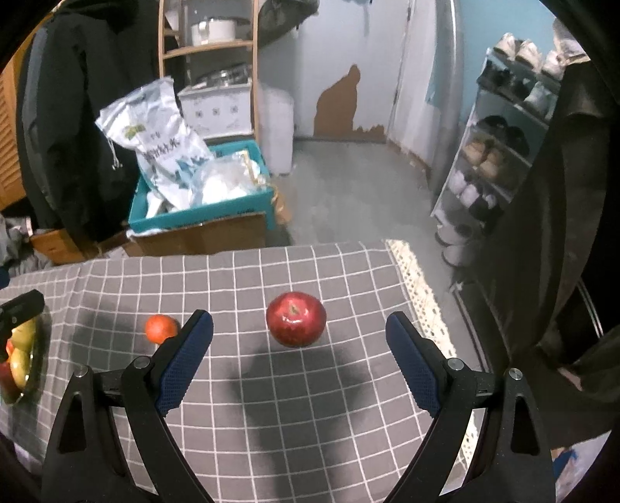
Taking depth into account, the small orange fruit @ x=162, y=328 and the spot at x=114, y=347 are eleven centimetres apart.
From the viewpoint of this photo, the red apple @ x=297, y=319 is twenty-six centimetres away.
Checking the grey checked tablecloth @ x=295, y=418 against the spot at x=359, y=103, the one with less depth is the grey checked tablecloth @ x=295, y=418.
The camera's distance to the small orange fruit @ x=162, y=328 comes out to twenty-five centimetres.
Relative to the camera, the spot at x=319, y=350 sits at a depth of twenty-nine centimetres.
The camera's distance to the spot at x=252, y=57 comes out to fifty-two centimetres.
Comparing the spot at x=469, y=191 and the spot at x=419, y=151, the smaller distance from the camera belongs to the spot at x=469, y=191.
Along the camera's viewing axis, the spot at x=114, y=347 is twenty-five centimetres out.
